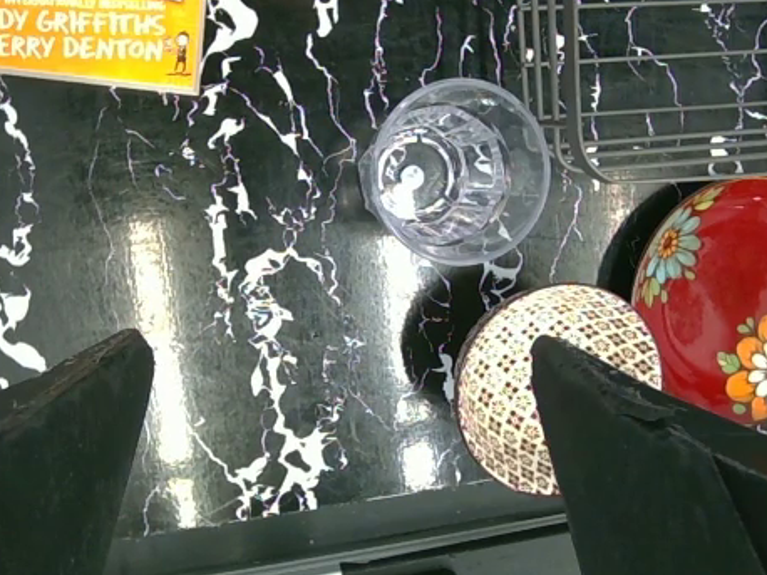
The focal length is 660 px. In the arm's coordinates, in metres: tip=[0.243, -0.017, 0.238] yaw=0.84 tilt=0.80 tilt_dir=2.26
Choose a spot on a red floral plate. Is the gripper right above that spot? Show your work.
Red floral plate: pixel (746, 275)
Going straight down, the gripper lands at: (284, 256)
Gap right in the picture: about 0.295 m
Gap up in the picture: about -0.011 m
Picture right, in the arm's axes = (cos(yaw), sin(yaw)) = (cos(0.84), sin(0.84)) = (0.667, 0.745)
Picture up, in the arm's axes = (-sin(yaw), cos(yaw)) = (-0.745, 0.667)
Move = gap right * picture right + gap up * picture up = 0.295 * (0.667, 0.745) + (-0.011) * (-0.745, 0.667) = (0.205, 0.212) m
New position = tip + move = (0.243, -0.017) + (0.205, 0.212) = (0.448, 0.195) m
Distance to move = sqrt(0.205^2 + 0.212^2) = 0.295 m
Lined up (within 0.02 m)? 0.295 >= 0.02, so no
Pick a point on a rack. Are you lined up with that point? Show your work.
Rack: pixel (702, 7)
Going straight down, the gripper lands at: (284, 256)
Gap right in the picture: about 0.254 m
Gap up in the picture: about 0.155 m
Picture right, in the arm's axes = (cos(yaw), sin(yaw)) = (cos(0.84), sin(0.84)) = (0.667, 0.745)
Picture up, in the arm's axes = (-sin(yaw), cos(yaw)) = (-0.745, 0.667)
Move = gap right * picture right + gap up * picture up = 0.254 * (0.667, 0.745) + 0.155 * (-0.745, 0.667) = (0.054, 0.293) m
New position = tip + move = (0.243, -0.017) + (0.054, 0.293) = (0.297, 0.276) m
Distance to move = sqrt(0.054^2 + 0.293^2) = 0.298 m
Lined up (within 0.02 m)? 0.298 >= 0.02, so no
